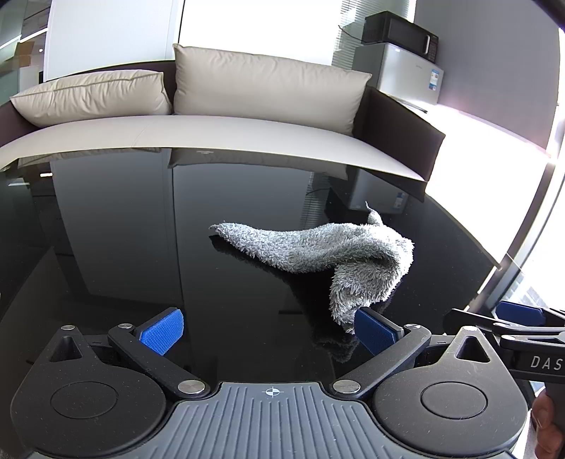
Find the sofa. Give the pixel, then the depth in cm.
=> (219, 134), 77.8 centimeters
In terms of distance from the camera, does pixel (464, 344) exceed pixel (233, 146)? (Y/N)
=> N
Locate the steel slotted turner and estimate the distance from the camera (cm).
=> not in frame
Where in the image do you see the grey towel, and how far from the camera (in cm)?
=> (317, 247), 24.6 centimeters
